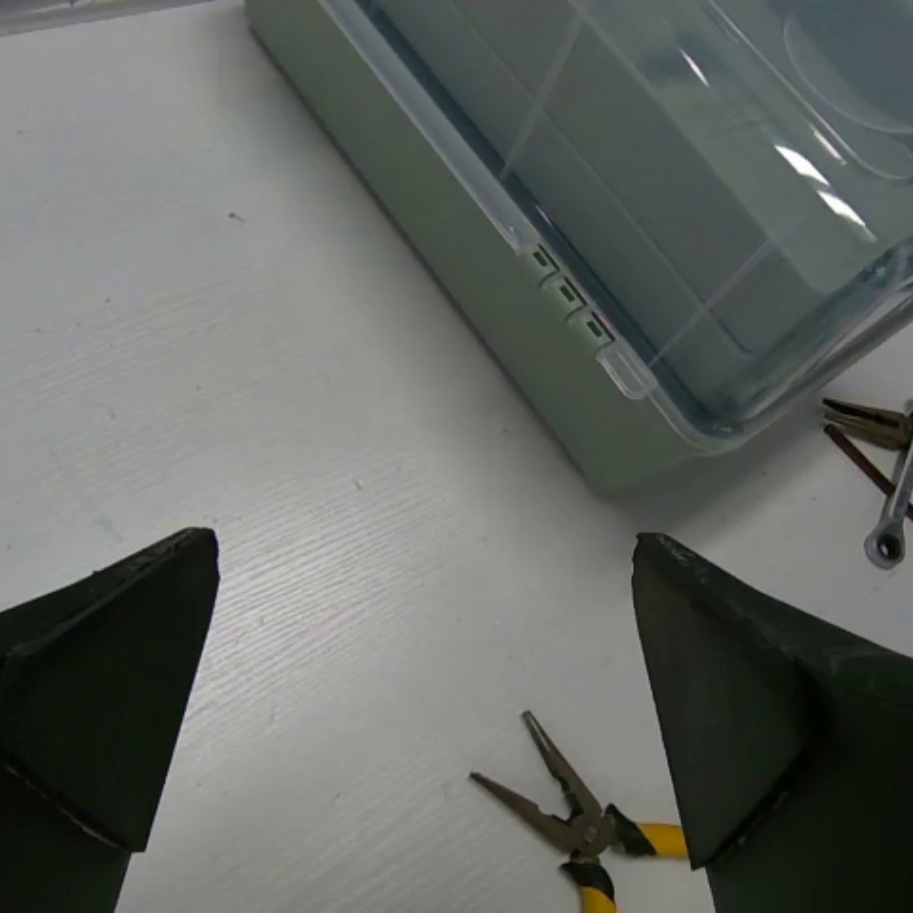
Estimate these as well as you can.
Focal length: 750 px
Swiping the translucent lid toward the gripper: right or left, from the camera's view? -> left
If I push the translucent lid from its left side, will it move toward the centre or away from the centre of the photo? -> away from the centre
